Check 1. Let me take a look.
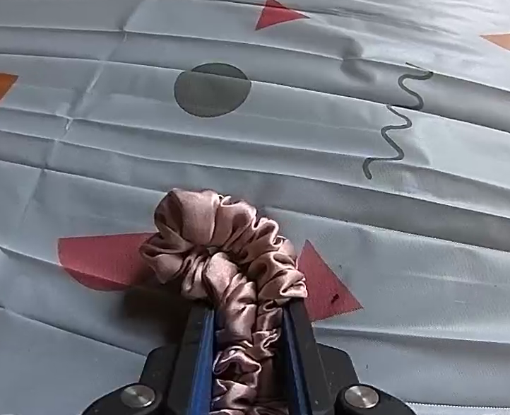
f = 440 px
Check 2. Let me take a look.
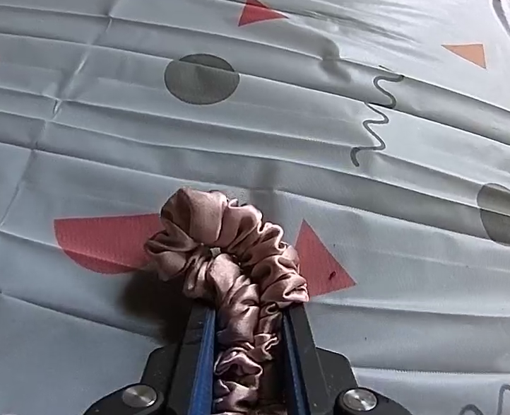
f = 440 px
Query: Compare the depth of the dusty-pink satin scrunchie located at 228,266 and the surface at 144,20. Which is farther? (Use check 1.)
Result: The surface at 144,20 sits farther back.
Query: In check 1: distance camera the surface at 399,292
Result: I'd estimate 12.3 cm.
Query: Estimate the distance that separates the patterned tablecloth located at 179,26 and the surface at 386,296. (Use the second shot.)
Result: It comes to 14.5 cm.
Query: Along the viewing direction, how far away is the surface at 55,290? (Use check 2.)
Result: 11.6 cm from the camera.
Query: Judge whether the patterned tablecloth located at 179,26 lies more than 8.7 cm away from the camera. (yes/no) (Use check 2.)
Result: yes
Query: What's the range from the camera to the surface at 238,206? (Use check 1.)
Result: About 11.9 cm from the camera.
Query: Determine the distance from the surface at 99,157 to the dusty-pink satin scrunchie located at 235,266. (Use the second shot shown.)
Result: About 6.4 cm.
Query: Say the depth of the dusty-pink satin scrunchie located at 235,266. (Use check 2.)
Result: About 11.6 cm.
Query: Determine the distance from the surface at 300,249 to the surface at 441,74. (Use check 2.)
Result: 13.0 cm
